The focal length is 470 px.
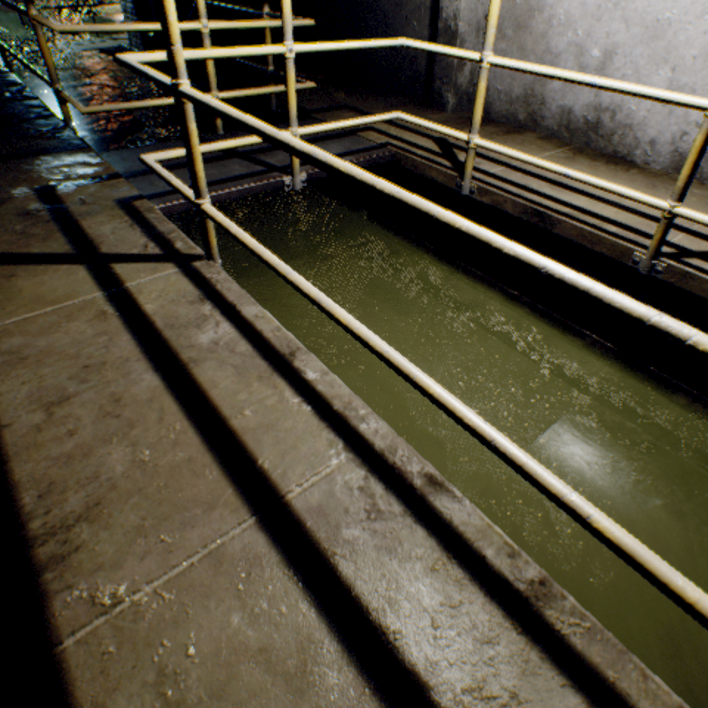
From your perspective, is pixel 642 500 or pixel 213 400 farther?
pixel 642 500

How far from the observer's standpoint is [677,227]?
8.32ft

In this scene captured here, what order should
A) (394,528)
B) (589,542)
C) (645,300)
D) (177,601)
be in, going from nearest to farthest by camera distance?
(177,601)
(394,528)
(589,542)
(645,300)

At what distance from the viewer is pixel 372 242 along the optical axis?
4.11 meters

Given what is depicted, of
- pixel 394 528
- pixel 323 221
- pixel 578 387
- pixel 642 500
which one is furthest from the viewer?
pixel 323 221

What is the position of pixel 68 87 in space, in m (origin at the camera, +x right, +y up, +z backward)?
(-5.19, 4.90, -8.54)

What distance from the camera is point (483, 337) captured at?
11.0 feet

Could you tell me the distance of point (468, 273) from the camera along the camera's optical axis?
3.53 metres

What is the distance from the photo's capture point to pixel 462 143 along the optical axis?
11.8 feet

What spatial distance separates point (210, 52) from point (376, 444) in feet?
7.05

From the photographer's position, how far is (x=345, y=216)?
14.7ft

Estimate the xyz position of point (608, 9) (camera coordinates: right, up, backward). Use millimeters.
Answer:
(1829, 2478, -3056)

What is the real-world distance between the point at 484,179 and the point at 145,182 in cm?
216

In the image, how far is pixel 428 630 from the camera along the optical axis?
41.6 inches

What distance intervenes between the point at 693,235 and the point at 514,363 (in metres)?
1.28

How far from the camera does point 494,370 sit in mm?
3083

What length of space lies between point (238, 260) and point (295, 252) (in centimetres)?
50

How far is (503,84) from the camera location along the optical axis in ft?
12.9

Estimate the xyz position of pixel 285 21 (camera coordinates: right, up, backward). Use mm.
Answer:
(-369, 1806, -2418)

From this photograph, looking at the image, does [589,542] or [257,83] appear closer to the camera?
[589,542]

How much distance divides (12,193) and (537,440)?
3.24 meters

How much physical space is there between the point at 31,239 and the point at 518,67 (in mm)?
2620
